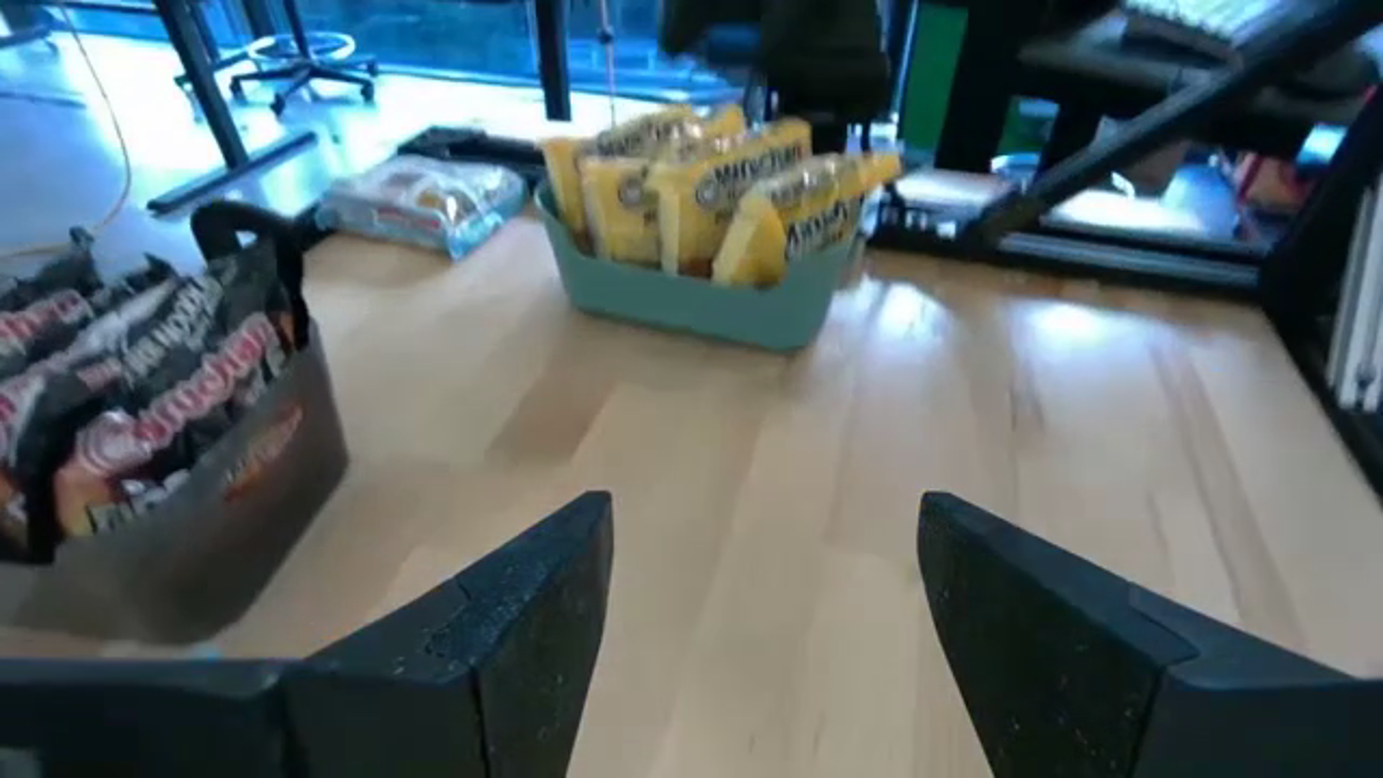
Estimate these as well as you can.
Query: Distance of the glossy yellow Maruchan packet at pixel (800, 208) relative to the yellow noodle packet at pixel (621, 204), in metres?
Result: 0.109
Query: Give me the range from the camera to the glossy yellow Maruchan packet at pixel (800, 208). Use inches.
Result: 16.1
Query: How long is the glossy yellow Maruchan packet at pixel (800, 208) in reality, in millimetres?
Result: 129
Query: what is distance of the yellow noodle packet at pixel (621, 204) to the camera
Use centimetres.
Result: 42.9
